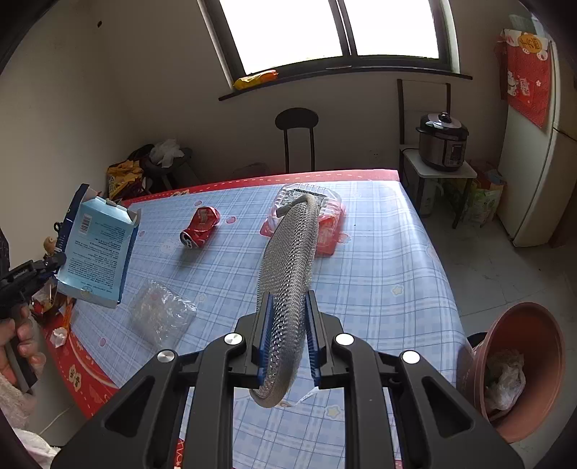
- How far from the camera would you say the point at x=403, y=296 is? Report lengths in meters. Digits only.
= 0.274
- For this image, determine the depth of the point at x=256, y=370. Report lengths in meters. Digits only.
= 0.064
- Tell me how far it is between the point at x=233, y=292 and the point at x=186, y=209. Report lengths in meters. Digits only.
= 0.377
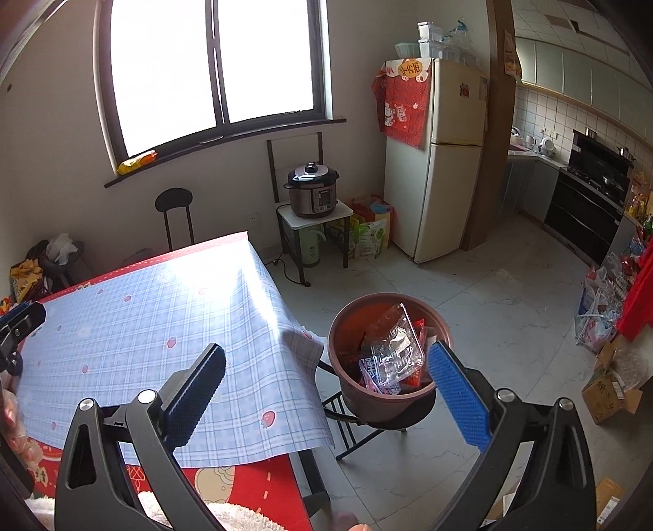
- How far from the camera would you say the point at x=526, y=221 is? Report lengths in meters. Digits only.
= 2.198
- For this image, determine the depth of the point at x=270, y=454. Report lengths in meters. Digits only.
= 0.270
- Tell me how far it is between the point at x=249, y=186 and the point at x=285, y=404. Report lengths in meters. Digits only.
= 1.429
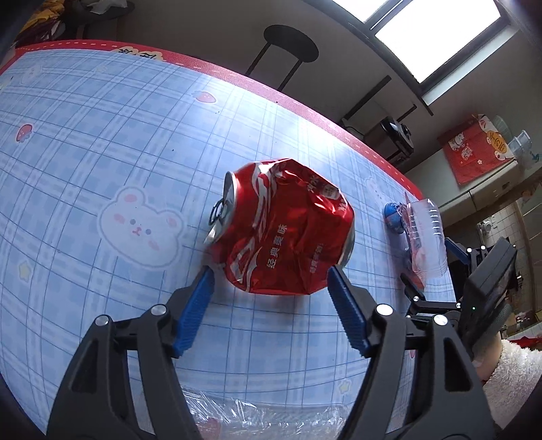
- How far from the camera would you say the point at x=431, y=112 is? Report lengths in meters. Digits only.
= 1.041
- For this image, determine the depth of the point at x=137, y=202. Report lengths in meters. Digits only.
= 0.130
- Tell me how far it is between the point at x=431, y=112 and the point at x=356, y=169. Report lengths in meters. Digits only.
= 1.443
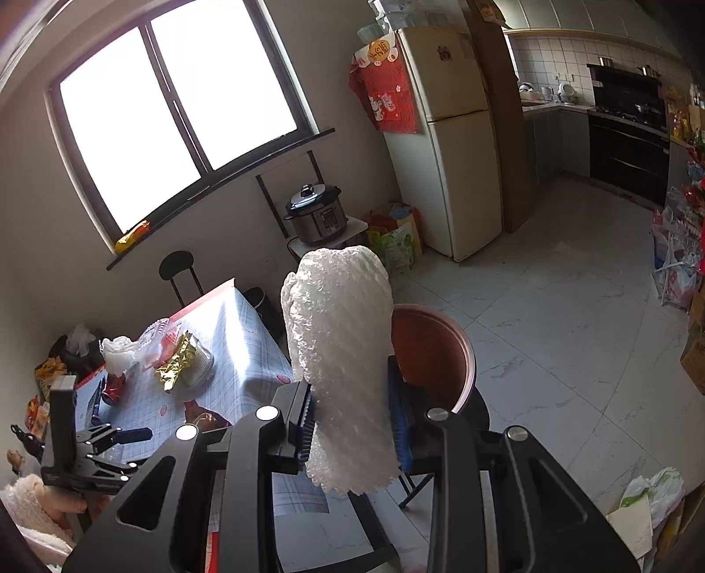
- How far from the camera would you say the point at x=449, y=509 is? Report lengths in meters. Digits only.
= 0.039
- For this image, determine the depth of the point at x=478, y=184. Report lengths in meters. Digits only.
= 1.325
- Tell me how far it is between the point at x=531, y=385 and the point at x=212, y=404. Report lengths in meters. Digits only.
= 1.093
